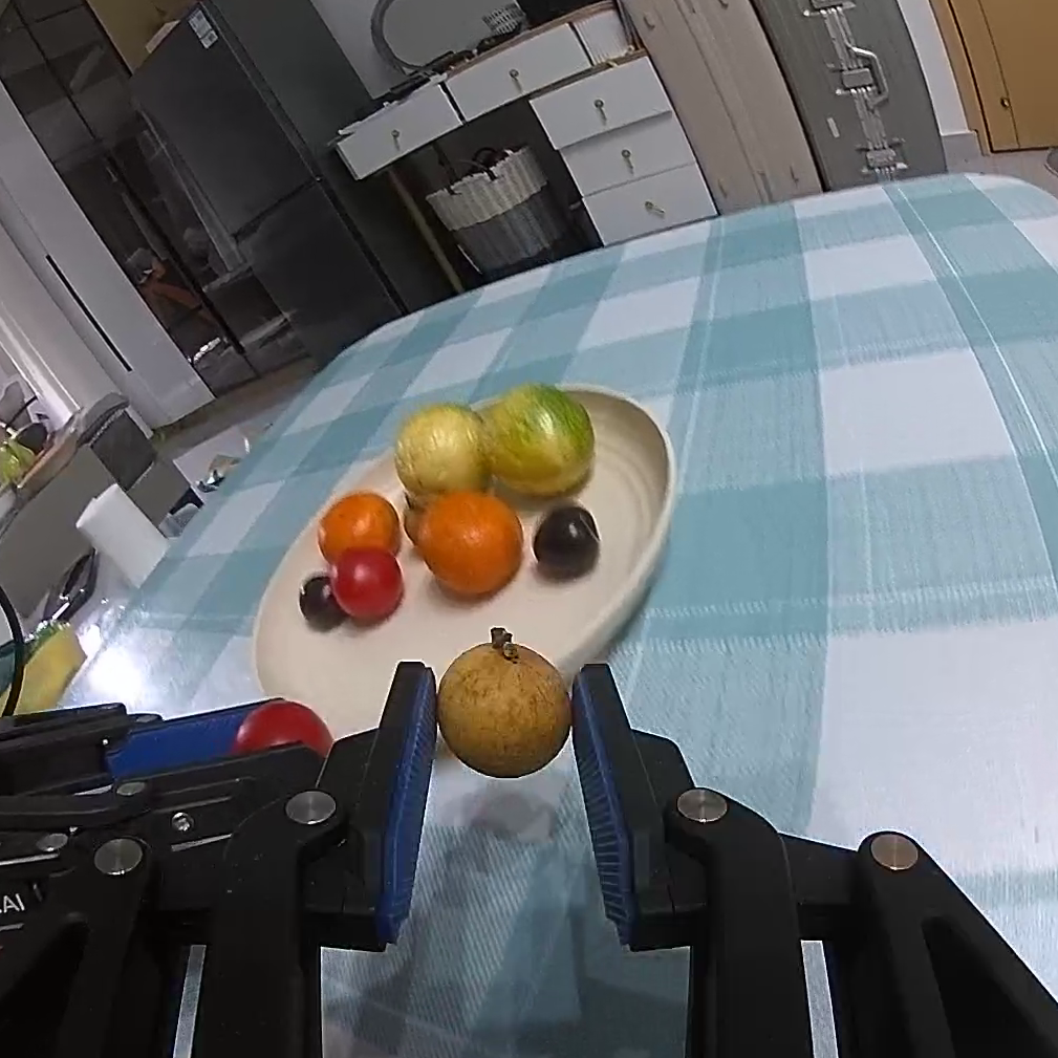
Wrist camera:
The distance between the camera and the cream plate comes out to 10.6 inches.
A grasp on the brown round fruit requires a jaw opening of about 1.1 inches.
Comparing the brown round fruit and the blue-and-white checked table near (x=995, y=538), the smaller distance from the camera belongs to the brown round fruit.
